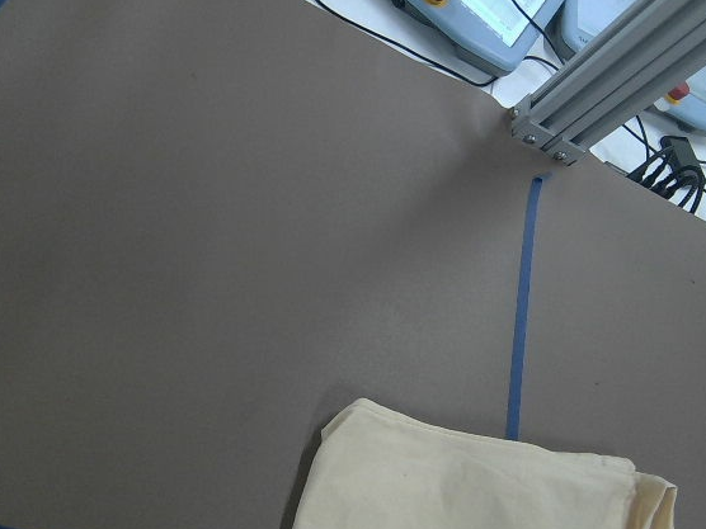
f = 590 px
Depth comparison of the spot at pixel (330,6) and the spot at pixel (362,349): the farther is the spot at pixel (330,6).
Behind the spot at pixel (272,286), at a greater camera distance, sits the spot at pixel (400,15), by 302 millimetres.
Between the spot at pixel (589,199) and the spot at pixel (90,311), the one more in the foreground is the spot at pixel (90,311).
The spot at pixel (79,357) appears at a camera distance of 303 millimetres.
The vector from the spot at pixel (400,15) to the spot at pixel (79,357) has a length of 525 millimetres.
